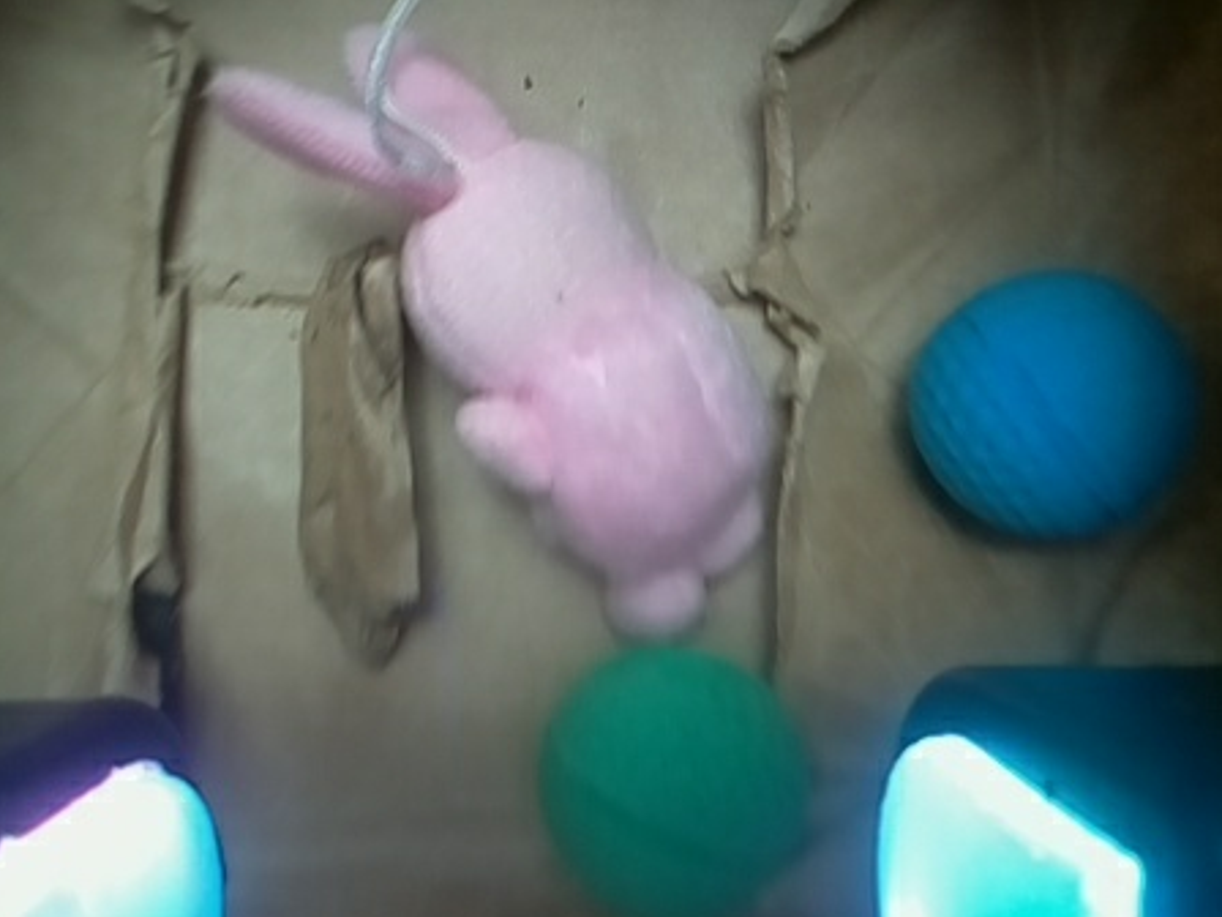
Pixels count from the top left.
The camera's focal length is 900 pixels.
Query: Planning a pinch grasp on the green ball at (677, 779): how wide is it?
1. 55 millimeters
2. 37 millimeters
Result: 2
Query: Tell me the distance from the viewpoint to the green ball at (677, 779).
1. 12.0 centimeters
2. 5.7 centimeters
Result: 1
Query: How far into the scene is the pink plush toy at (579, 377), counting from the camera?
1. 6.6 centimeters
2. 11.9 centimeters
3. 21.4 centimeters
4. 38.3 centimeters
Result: 2
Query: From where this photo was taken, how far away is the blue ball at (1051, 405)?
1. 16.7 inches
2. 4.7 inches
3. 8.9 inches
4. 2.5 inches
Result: 2
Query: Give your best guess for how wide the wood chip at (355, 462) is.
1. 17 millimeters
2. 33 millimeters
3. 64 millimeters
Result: 1
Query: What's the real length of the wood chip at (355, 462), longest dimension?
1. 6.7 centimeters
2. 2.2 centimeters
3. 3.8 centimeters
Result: 1
